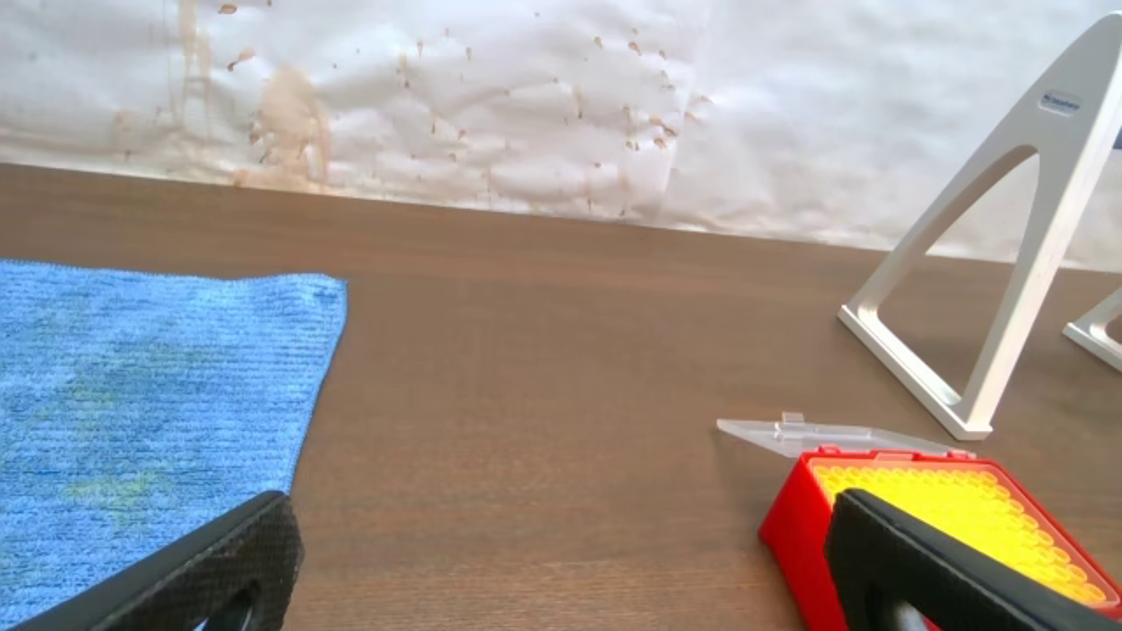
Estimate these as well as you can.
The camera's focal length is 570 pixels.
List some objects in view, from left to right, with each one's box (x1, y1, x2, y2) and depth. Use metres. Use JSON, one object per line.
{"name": "blue cloth", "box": [0, 261, 345, 627], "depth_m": 0.304}
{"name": "red pipette tip box", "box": [759, 447, 1122, 631], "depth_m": 0.281}
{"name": "white plastic stand", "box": [840, 14, 1122, 440], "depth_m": 0.353}

